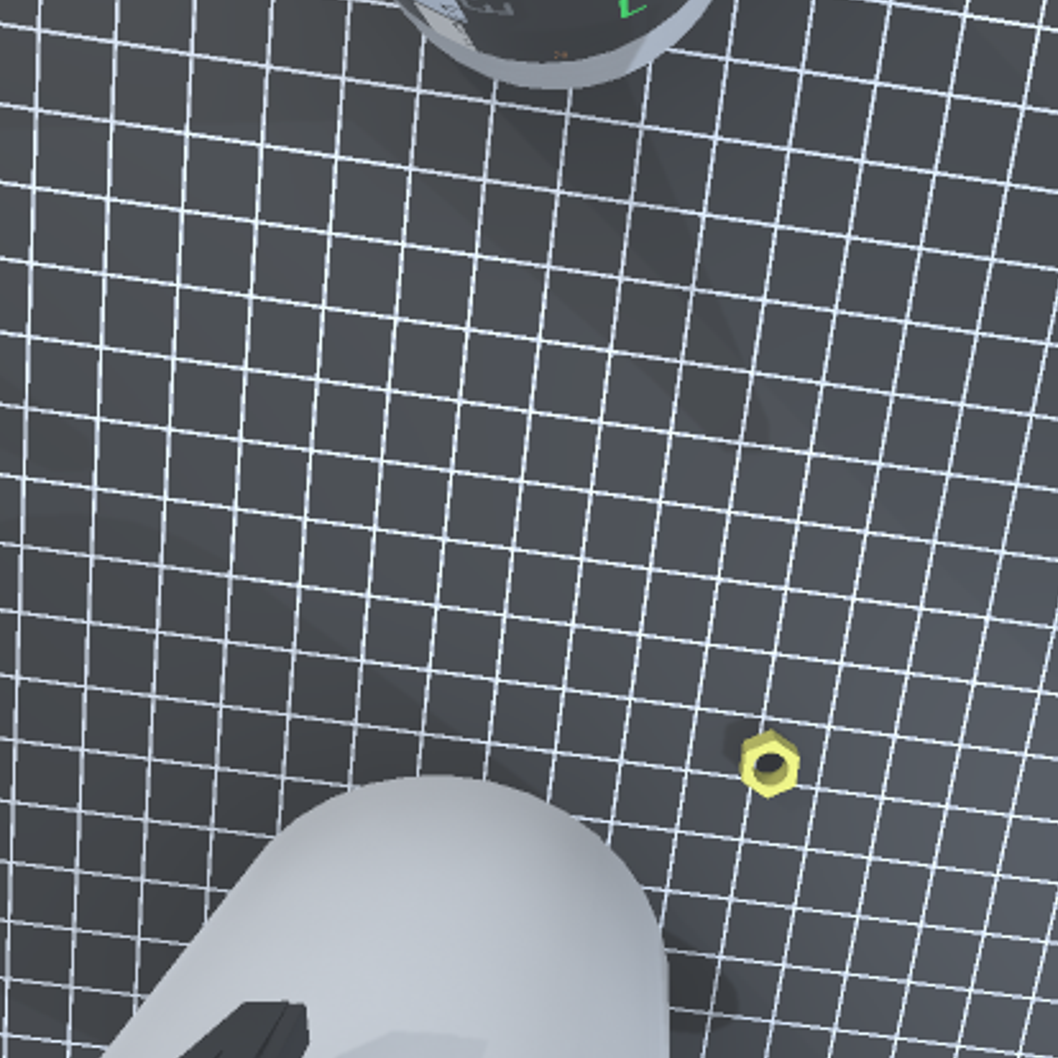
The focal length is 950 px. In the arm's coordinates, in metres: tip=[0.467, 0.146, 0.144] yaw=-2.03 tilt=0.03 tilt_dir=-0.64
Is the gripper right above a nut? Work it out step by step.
Nut: pixel (778, 778)
Going straight down, the gripper lands at: (724, 721)
Gap right in the picture ~ 0.009 m
Gap up in the picture ~ -0.010 m
Picture right, in the arm's axes = (cos(yaw), sin(yaw)) = (cos(-2.03), sin(-2.03)) = (-0.443, -0.896)
Picture up, in the arm's axes = (-sin(yaw), cos(yaw)) = (0.896, -0.443)
Move = gap right * picture right + gap up * picture up = 0.009 * (-0.443, -0.896) + (-0.010) * (0.896, -0.443) = (-0.013, -0.004) m
Goal = tip + move = (0.467, 0.146) + (-0.013, -0.004) = (0.454, 0.142) m
Length of the move = sqrt((-0.013)**2 + (-0.004)**2) = 0.014 m
Lined up (within 0.02 m)? 0.014 < 0.02, so yes
